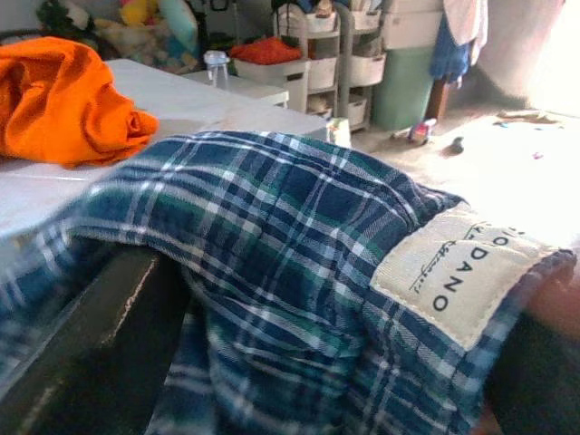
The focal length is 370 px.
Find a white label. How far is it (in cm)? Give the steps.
Location: (451, 272)
Opposite edges: (419, 228), (501, 300)
Size in the image = sqrt((501 - 419)^2 + (300 - 228)^2) = 109 px
Actual size: about 2.2 cm
Distance = focal length * actual size / size in the image = 370 * 2.2 / 109 = 7.5 cm
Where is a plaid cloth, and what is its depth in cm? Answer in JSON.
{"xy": [281, 224], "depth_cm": 8.4}
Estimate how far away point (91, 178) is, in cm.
40.0
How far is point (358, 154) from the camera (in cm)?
9.5
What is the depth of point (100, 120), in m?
0.41
